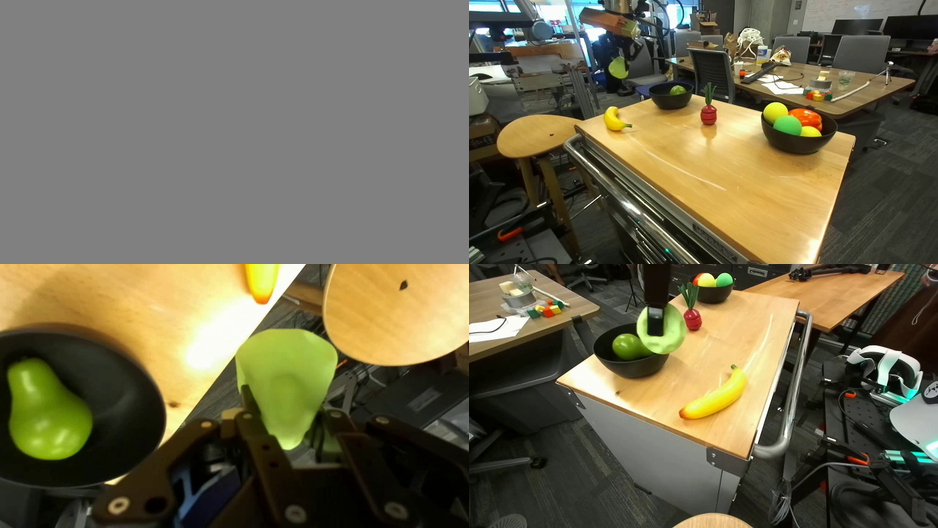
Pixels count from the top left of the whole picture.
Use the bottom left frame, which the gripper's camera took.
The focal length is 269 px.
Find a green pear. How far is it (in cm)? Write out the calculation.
Position in the image: (49, 421)
Endpoints: (49, 366), (52, 460)
Apparent size = √((52 − 49)² + (460 − 366)²) = 94 px
Real size ≈ 8.8 cm
Distance = focal length × real size / apparent size = 269 × 8.8 / 94 = 25.2 cm
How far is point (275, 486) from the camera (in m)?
0.08
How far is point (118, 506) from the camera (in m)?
0.08
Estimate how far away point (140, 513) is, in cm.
7.4
